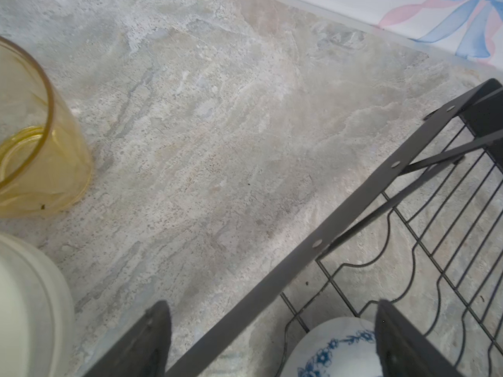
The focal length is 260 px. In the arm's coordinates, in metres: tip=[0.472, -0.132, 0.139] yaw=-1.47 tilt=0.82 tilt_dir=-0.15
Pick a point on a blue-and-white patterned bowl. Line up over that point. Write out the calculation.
Blue-and-white patterned bowl: pixel (334, 361)
Spot straight below the gripper: (230, 285)
Offset right in the picture ≈ 0.059 m
Offset up in the picture ≈ -0.039 m
Picture right, in the arm's axes = (cos(yaw), sin(yaw)) = (cos(-1.47), sin(-1.47)) = (0.101, -0.995)
Picture up, in the arm's axes = (-sin(yaw), cos(yaw)) = (0.995, 0.101)
Move = offset right · picture right + offset up · picture up = 0.059 · (0.101, -0.995) + (-0.039) · (0.995, 0.101) = (-0.033, -0.063) m
New position = tip + move = (0.472, -0.132) + (-0.033, -0.063) = (0.439, -0.195) m
Length of the move = √((-0.033)² + (-0.063)²) = 0.071 m
Lined up already (within 0.02 m)? 0.071 ≥ 0.02, so no
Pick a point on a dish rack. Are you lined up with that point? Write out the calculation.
Dish rack: pixel (471, 216)
Spot straight below the gripper: (230, 285)
Offset right in the picture ≈ 0.270 m
Offset up in the picture ≈ 0.059 m
Picture right, in the arm's axes = (cos(yaw), sin(yaw)) = (cos(-1.47), sin(-1.47)) = (0.101, -0.995)
Picture up, in the arm's axes = (-sin(yaw), cos(yaw)) = (0.995, 0.101)
Move = offset right · picture right + offset up · picture up = 0.270 · (0.101, -0.995) + 0.059 · (0.995, 0.101) = (0.086, -0.263) m
New position = tip + move = (0.472, -0.132) + (0.086, -0.263) = (0.558, -0.395) m
Length of the move = √(0.086² + (-0.263)²) = 0.277 m
Lined up (within 0.02 m)? 0.277 ≥ 0.02, so no
